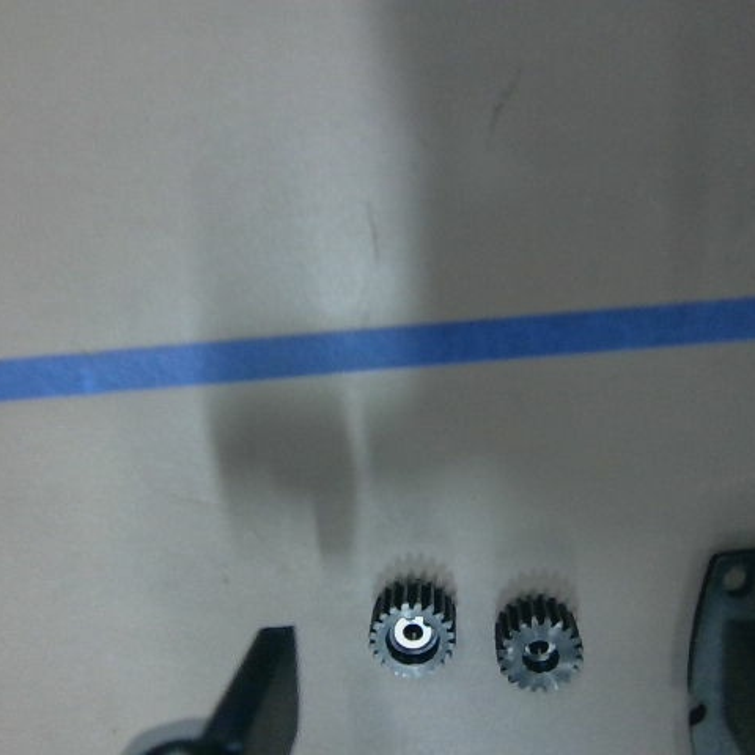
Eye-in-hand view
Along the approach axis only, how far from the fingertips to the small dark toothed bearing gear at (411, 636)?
I'd say 24 millimetres.
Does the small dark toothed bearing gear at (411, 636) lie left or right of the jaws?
Left.
